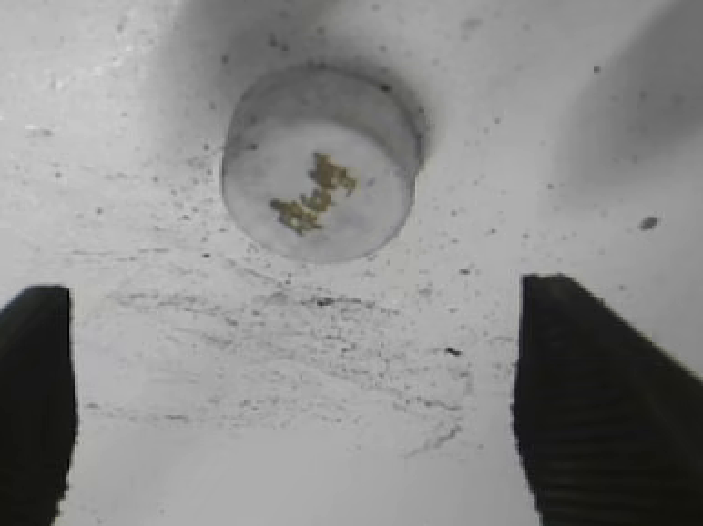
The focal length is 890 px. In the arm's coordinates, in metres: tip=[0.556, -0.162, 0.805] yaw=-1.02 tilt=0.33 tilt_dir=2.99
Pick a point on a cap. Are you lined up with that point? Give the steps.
Cap: at (321, 166)
Where the gripper would land: (323, 250)
Error right in the picture: about -0.001 m
Error up in the picture: about 0.016 m
Picture right, in the arm's axes = (cos(yaw), sin(yaw)) = (cos(-1.02), sin(-1.02)) = (0.523, -0.852)
Picture up, in the arm's axes = (-sin(yaw), cos(yaw)) = (0.852, 0.523)
Move = error right * picture right + error up * picture up = -0.001 * (0.523, -0.852) + 0.016 * (0.852, 0.523) = (0.013, 0.009) m
New position = tip + move = (0.556, -0.162) + (0.013, 0.009) = (0.569, -0.153) m
Length of the move = sqrt(0.013^2 + 0.009^2) = 0.016 m
Lined up (within 0.02 m)? 0.016 < 0.02, so yes
